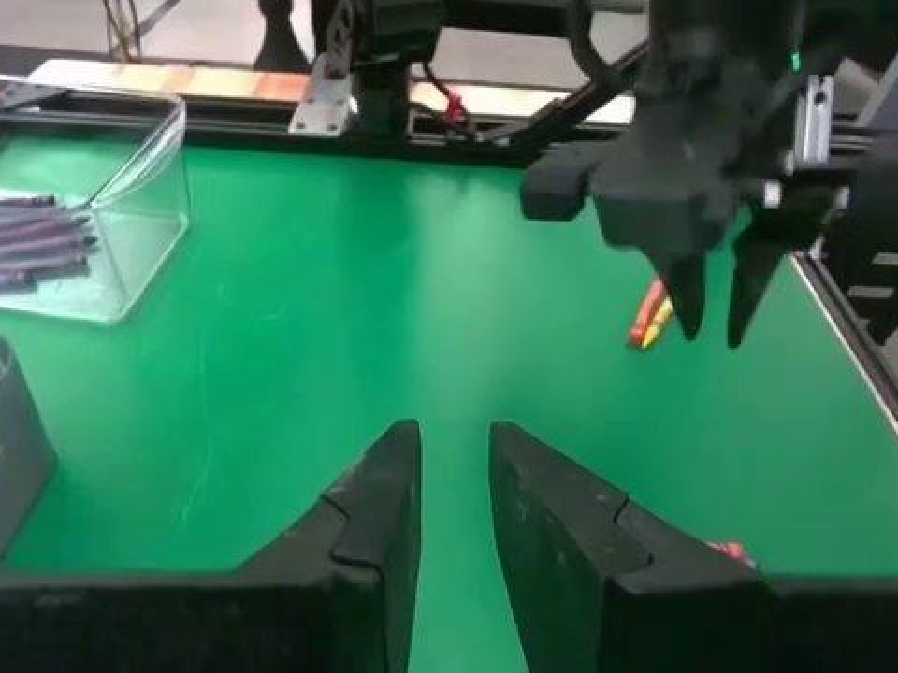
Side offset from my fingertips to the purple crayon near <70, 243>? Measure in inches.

10.5 left

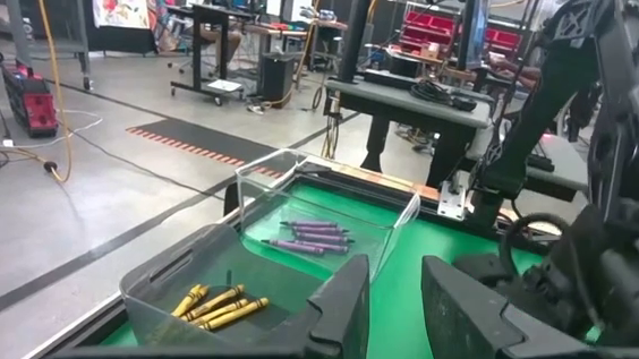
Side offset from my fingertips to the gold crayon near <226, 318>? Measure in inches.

6.1 left

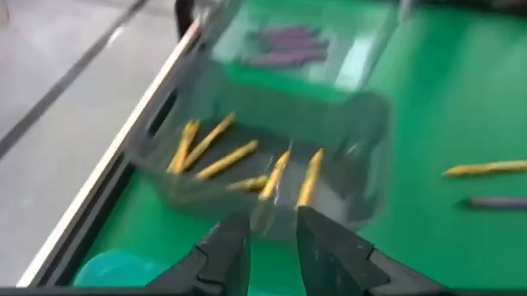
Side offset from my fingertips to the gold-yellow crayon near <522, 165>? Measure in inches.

10.8 right

